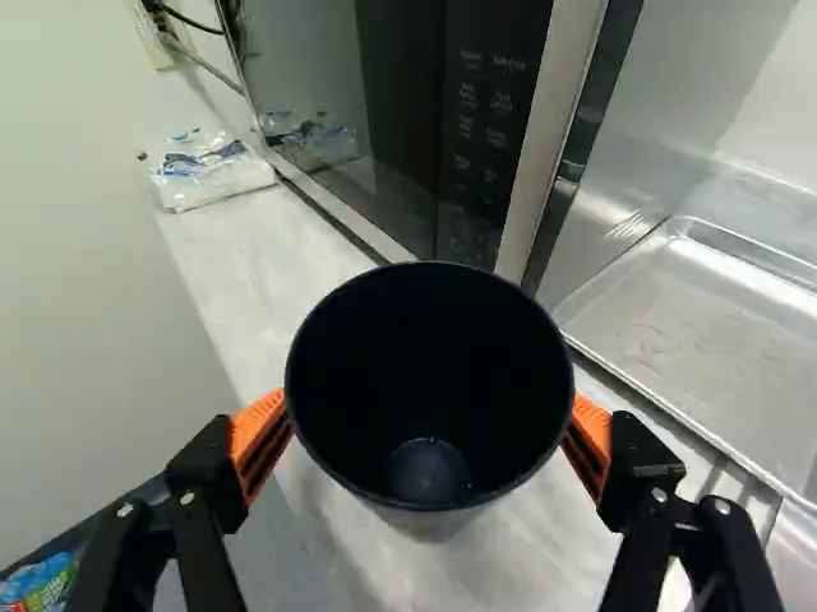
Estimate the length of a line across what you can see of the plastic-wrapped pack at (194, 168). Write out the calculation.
True size ≈ 16.3 cm
Opposite edges: (152, 181), (253, 150)
Size in pixels = √((253 − 152)² + (181 − 150)²) = 106 px
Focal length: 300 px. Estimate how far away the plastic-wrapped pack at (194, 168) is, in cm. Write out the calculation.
Distance from the camera = focal length × true size / size in pixels = 300 × 16.3 / 106 = 46.1 cm
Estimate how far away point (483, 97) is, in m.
0.160
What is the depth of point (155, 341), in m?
0.727
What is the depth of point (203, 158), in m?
0.509
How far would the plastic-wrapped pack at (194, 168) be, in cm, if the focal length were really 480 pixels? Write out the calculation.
Distance from the camera = focal length × true size / size in pixels = 480 × 16.3 / 106 = 73.8 cm
